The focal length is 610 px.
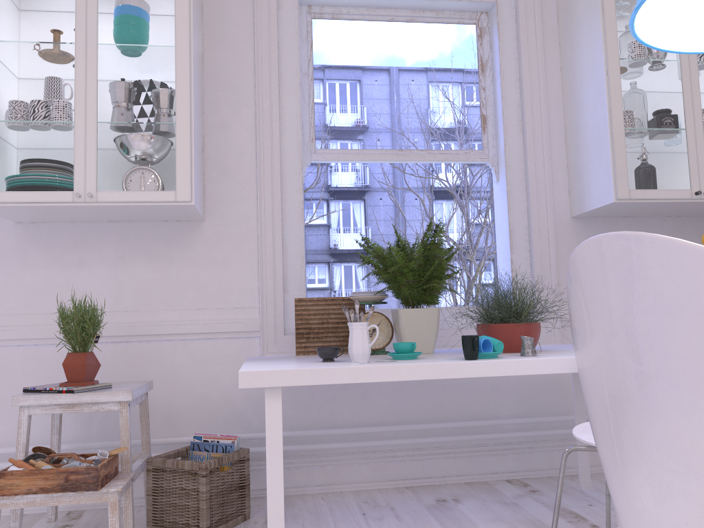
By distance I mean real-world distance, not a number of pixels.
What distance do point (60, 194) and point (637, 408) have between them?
227cm

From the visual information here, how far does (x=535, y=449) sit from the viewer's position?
2.90m

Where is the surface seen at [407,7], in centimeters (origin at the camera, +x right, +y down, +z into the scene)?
(29, -133, 318)

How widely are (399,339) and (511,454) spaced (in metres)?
0.99

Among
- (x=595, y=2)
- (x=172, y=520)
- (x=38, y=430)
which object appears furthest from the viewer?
(x=595, y=2)

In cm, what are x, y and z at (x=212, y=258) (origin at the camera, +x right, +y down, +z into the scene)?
(-64, -2, 280)

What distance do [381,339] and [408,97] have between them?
139cm

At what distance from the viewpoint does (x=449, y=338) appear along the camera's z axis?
291 cm

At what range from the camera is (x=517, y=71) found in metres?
3.13

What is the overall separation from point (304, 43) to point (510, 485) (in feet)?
7.67

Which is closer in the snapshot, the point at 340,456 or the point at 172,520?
the point at 172,520

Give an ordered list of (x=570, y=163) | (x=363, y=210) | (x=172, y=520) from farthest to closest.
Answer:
(x=363, y=210) > (x=570, y=163) > (x=172, y=520)

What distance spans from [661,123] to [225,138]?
1.99 metres

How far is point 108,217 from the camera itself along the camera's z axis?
2.65 metres

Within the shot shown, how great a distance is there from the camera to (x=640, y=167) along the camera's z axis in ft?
8.86

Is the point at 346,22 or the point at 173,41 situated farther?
the point at 346,22

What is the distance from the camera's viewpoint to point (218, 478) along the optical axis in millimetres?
2234

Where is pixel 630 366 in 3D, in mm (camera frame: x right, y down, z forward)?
(289, 106, 632)

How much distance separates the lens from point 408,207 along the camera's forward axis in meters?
6.41

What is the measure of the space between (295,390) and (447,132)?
152 cm

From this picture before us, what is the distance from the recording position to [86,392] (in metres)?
2.15

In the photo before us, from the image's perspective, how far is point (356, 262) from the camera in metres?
6.28

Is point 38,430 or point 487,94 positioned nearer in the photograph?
point 38,430
